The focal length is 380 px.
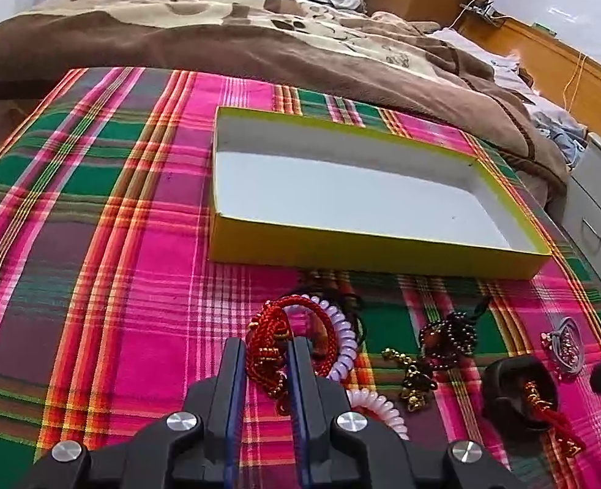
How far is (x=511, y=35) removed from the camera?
1624mm

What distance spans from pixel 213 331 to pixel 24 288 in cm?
10.7

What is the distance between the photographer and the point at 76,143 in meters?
0.263

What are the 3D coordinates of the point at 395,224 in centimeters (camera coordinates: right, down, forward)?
(7.5, -1.6, 29.0)

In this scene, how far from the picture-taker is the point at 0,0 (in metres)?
1.096

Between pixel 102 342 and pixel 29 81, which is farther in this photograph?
pixel 29 81

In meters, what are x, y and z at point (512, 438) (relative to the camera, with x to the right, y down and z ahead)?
(0.128, 0.112, 0.176)

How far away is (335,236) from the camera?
211 mm

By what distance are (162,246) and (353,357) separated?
12.5cm

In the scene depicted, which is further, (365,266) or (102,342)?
(365,266)

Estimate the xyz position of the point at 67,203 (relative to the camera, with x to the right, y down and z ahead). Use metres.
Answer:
(-0.153, -0.028, 0.213)

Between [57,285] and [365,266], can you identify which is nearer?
[57,285]

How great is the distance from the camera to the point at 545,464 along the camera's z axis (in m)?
0.165

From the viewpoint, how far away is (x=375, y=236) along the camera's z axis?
0.216 metres

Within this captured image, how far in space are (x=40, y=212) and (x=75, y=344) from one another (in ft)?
0.341

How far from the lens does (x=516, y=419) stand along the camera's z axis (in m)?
0.174

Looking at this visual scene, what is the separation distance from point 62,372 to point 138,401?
0.039m

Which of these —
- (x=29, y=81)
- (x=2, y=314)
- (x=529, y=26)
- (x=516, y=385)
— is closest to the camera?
(x=2, y=314)

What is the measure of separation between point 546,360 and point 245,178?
27.2 cm

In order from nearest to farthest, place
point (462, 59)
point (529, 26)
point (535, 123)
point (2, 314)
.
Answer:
point (2, 314)
point (535, 123)
point (462, 59)
point (529, 26)

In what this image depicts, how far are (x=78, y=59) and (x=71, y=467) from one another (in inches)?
29.94

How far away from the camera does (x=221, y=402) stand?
85 mm

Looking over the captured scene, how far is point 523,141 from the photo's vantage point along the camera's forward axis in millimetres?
907
